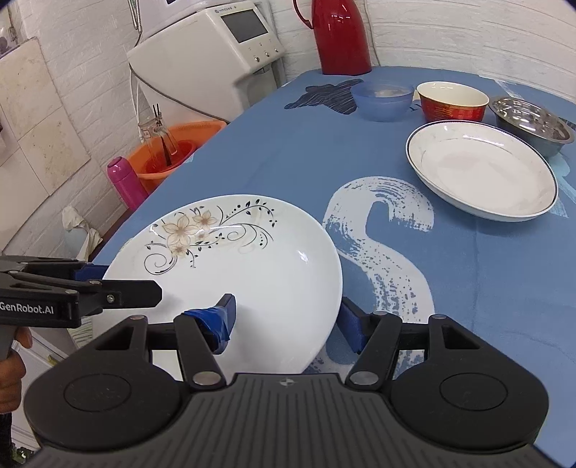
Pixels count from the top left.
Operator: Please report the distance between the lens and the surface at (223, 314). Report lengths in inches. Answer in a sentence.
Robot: It's roughly 4.4 inches from the lens.
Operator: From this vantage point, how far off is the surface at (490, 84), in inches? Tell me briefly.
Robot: Close to 17.1 inches.
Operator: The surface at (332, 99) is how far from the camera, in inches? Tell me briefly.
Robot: Somewhere near 18.4 inches.
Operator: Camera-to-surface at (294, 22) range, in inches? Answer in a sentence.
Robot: It's 24.3 inches away.
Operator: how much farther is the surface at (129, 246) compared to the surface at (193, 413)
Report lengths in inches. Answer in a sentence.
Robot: My estimate is 5.2 inches.
